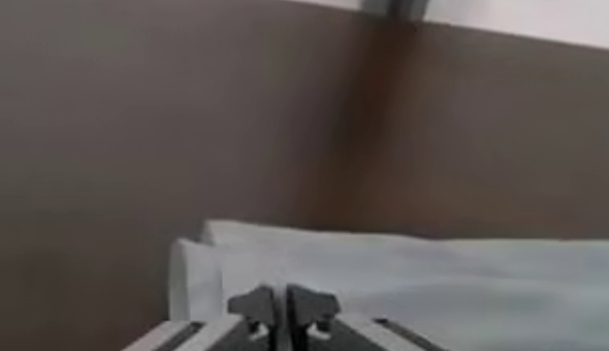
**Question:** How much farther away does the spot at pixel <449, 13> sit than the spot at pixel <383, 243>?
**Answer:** approximately 58.0 cm

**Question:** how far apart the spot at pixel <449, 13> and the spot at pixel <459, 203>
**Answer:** approximately 58.0 cm

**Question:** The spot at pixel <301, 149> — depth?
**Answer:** approximately 44.4 cm

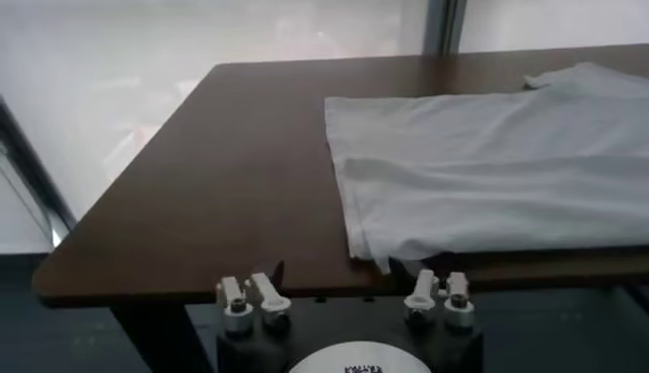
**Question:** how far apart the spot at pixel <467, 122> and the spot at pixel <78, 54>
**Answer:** approximately 93.8 cm

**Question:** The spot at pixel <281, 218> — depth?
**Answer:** approximately 30.5 cm

